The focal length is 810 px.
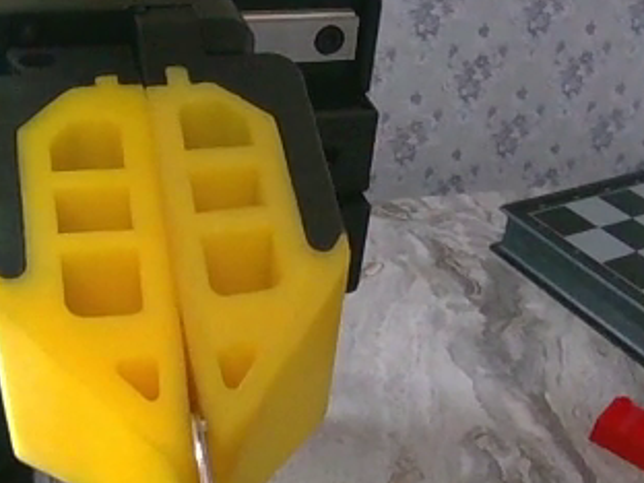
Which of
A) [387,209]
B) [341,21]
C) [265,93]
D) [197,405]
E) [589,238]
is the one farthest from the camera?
[387,209]

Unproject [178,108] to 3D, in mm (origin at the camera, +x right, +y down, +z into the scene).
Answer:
(-22, -20, 123)

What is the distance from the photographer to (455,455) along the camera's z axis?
515mm

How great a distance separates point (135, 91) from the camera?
124 millimetres

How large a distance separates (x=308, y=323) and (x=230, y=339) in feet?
0.036

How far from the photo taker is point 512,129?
864 millimetres

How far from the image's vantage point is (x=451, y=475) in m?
0.501

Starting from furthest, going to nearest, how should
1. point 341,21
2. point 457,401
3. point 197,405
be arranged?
point 457,401 → point 341,21 → point 197,405

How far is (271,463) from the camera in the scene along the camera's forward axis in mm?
109

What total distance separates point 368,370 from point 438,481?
0.346 feet

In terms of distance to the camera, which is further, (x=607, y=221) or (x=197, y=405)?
(x=607, y=221)

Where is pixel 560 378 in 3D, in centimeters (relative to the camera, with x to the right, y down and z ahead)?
(16.9, 9.9, 58.9)

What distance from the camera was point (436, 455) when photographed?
51.3cm

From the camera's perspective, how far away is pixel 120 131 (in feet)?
0.390

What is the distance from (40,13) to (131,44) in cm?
1.6

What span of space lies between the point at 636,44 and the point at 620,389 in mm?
419

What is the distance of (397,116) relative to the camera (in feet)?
2.649

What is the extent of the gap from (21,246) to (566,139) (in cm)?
85.2

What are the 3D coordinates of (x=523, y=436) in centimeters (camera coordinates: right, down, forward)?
(13.1, 12.8, 53.6)

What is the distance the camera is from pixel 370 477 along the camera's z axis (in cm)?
49.1

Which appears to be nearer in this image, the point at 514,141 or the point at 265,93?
the point at 265,93

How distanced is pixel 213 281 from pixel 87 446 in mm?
28
